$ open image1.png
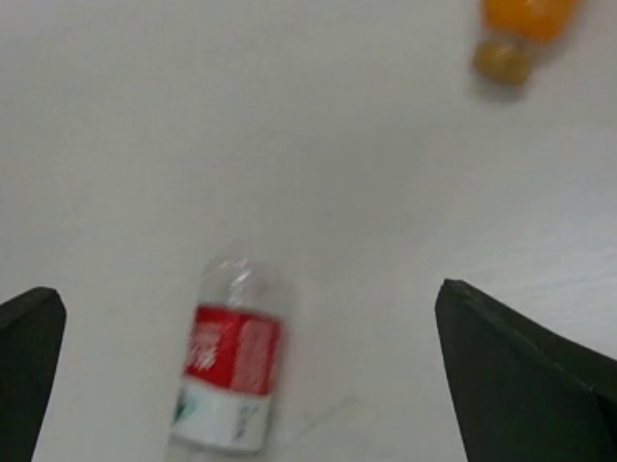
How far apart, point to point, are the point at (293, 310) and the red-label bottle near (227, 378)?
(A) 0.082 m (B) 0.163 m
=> (A)
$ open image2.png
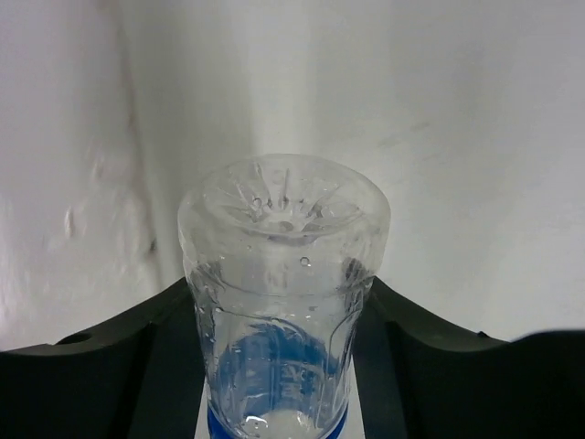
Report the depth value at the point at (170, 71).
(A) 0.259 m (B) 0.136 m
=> (A)
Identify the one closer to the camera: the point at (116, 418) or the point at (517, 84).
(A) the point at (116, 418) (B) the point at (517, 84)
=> (A)
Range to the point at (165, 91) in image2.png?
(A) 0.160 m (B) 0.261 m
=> (B)
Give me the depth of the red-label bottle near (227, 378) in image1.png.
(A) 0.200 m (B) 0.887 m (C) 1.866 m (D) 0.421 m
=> (D)
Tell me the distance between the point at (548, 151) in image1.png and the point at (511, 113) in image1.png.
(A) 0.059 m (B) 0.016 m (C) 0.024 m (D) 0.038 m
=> (D)
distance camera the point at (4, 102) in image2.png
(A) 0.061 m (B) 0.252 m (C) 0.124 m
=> (B)
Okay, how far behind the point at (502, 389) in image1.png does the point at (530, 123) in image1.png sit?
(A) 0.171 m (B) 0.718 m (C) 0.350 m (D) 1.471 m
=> (C)
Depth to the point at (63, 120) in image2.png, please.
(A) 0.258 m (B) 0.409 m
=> (A)
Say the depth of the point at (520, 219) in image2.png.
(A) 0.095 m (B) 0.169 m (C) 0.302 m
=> (C)
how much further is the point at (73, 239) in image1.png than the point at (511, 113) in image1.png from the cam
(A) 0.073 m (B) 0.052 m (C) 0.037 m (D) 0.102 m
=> (D)
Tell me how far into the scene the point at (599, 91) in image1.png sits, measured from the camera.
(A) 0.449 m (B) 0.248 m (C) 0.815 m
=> (A)
